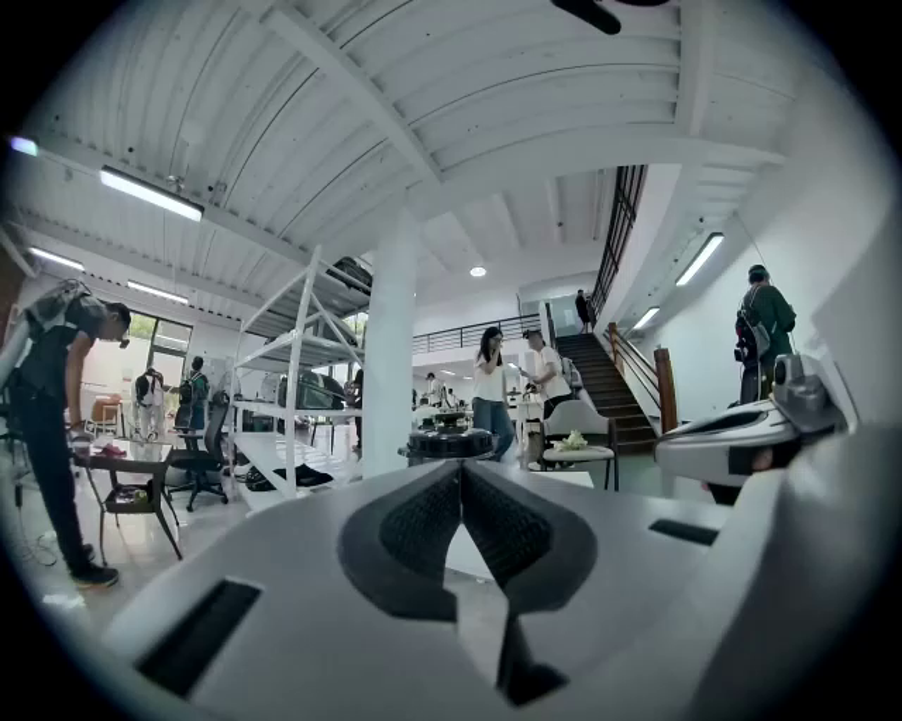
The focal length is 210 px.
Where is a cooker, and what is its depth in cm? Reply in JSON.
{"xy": [451, 445], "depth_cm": 51.5}
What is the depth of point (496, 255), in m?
6.805
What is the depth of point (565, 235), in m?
5.985
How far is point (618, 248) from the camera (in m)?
3.039
